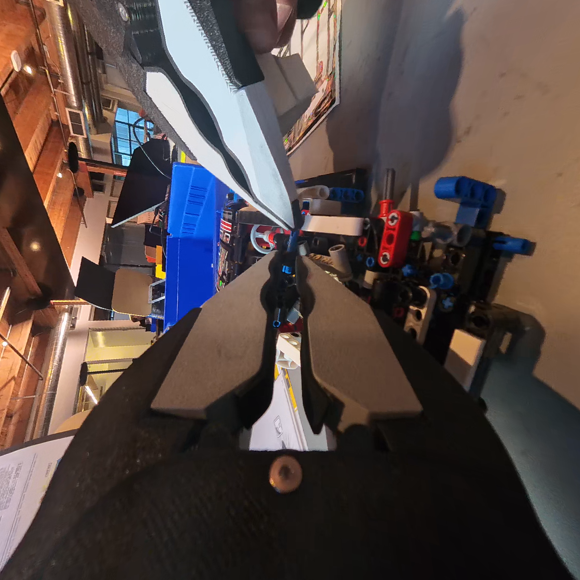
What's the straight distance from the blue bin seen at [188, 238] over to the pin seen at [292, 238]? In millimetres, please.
508 millimetres
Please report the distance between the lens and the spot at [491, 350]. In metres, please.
0.088 metres
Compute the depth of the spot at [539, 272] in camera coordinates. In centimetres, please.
9.0 centimetres
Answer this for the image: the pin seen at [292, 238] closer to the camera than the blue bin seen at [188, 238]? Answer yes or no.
yes
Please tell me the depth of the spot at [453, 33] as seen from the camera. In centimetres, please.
11.7 centimetres
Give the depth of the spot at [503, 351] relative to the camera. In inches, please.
3.9 inches
